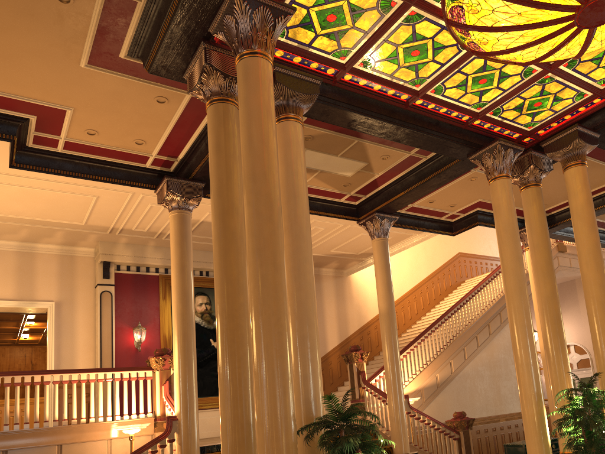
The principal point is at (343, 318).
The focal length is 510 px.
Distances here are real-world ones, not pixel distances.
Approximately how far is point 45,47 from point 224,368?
418cm

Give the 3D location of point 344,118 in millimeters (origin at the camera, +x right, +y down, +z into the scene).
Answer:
(-22, -2783, 7149)

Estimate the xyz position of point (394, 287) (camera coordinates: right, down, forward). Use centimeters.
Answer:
(179, -107, 1782)

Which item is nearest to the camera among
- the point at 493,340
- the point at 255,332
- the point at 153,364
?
the point at 255,332

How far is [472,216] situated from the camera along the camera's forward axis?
12287 millimetres

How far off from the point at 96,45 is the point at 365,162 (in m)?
4.65

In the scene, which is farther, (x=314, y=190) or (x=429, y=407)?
(x=429, y=407)

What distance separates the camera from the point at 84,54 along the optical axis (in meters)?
5.85

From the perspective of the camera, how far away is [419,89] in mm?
7136

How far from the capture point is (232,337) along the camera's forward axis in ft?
16.9

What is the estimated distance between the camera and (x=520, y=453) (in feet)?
34.5

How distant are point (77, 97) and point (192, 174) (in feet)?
6.95

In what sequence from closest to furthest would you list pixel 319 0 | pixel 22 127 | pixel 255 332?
pixel 255 332, pixel 319 0, pixel 22 127

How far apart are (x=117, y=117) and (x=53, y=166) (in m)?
1.58

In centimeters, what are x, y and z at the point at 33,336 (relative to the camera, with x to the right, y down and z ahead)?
(-883, 52, 1466)

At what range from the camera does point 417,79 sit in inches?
272

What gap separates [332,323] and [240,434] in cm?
1112

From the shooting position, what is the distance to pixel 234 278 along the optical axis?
207 inches

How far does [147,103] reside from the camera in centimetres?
687

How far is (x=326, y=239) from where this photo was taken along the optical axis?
1344 cm

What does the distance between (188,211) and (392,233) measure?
6319 millimetres

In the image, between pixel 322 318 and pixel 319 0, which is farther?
pixel 322 318

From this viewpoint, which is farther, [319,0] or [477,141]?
[477,141]
